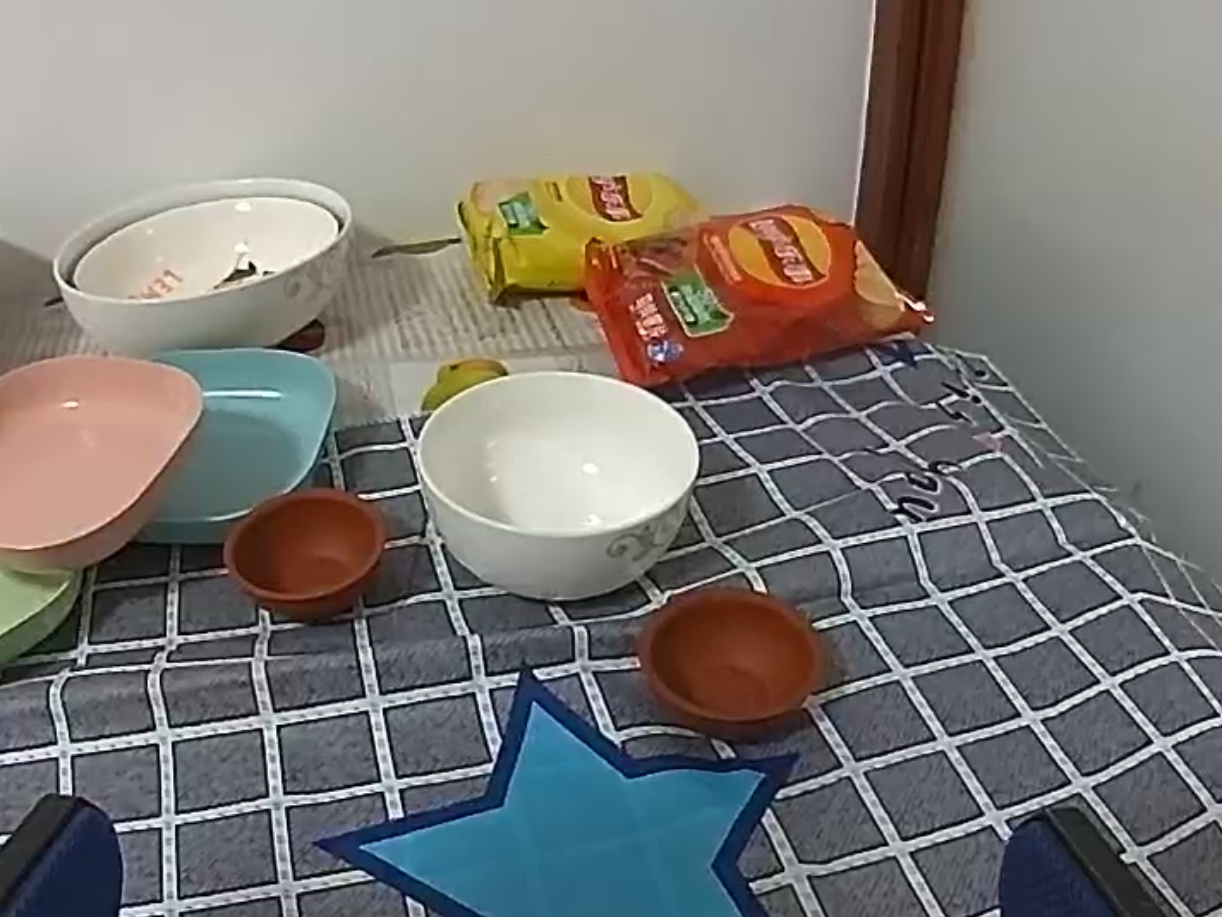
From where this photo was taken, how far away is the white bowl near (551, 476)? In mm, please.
Roughly 503 millimetres.

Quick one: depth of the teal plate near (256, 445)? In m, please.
The camera is 0.555 metres from the teal plate near (256, 445).

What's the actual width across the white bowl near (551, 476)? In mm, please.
About 117 millimetres, judging by the image.

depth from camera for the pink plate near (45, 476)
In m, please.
Roughly 0.483 metres.

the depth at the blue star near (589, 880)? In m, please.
The depth is 0.351 metres.

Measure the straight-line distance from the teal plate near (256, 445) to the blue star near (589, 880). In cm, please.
Straight line: 31.3 centimetres.

